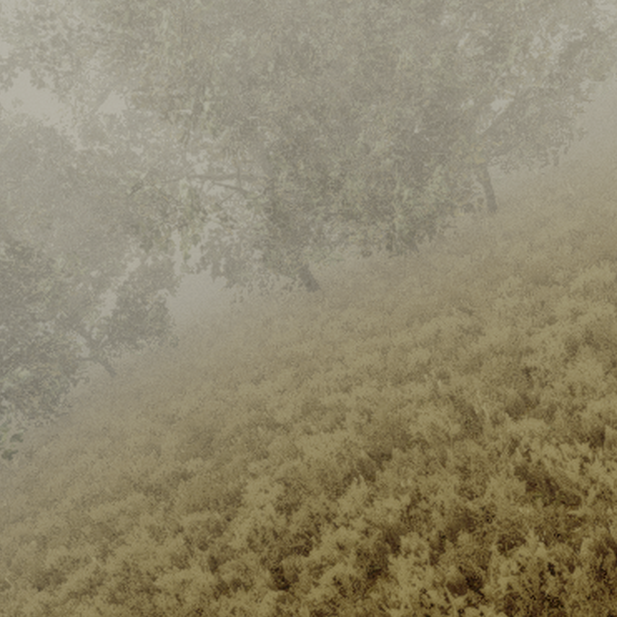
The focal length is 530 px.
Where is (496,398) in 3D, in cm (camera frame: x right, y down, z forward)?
(246, 119, 671)

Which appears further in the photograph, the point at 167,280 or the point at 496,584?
the point at 167,280

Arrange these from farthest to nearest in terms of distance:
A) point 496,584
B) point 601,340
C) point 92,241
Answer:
point 92,241
point 601,340
point 496,584

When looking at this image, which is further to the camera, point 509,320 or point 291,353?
point 291,353

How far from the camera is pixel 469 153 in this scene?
15.5m

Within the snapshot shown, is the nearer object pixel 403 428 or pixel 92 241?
pixel 403 428

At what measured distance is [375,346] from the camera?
398 inches

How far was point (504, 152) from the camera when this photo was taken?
717 inches

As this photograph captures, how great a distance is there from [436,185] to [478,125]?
23.4 ft

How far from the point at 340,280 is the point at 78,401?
12081 millimetres

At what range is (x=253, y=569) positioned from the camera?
5580mm

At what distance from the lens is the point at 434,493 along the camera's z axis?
538 cm

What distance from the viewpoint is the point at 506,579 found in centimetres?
355

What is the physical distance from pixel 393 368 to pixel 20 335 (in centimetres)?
1580

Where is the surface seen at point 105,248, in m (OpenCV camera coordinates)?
(-8.15, -2.28, 22.47)

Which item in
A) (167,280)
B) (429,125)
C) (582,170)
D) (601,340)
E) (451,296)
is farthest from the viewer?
(167,280)

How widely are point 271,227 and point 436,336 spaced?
9132 millimetres

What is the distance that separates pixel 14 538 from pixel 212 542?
5.56m

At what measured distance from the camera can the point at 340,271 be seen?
21.8 metres

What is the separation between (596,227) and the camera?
36.6ft

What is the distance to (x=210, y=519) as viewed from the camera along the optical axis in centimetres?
713

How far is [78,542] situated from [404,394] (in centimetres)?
594

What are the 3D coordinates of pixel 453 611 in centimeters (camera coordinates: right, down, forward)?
(110, 230, 374)
